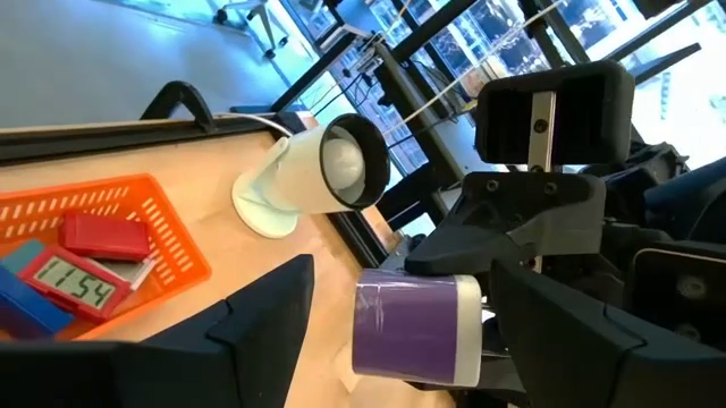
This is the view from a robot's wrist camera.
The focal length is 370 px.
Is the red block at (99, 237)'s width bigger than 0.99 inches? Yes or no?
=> yes
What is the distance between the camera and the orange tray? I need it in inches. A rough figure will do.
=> The camera's distance to the orange tray comes out to 13 inches.
